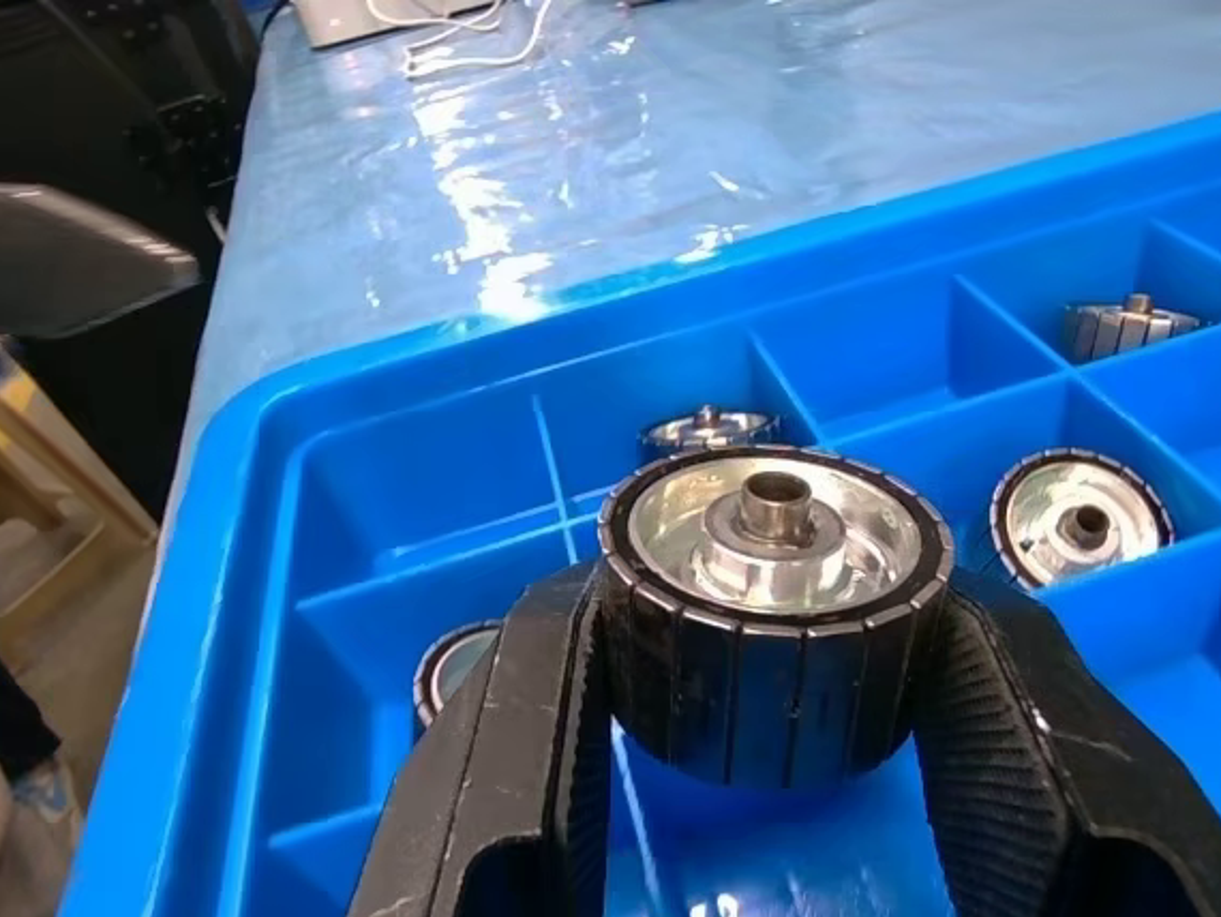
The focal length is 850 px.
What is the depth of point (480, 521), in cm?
21.2
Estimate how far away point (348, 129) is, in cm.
55.5
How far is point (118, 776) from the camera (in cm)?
11.8
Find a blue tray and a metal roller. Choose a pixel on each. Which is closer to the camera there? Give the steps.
Blue tray: at (382, 491), depth ≈ 20.1 cm
Metal roller: at (772, 583), depth ≈ 8.0 cm
Compare the depths: 8.0 < 20.1
Closer to the camera: metal roller
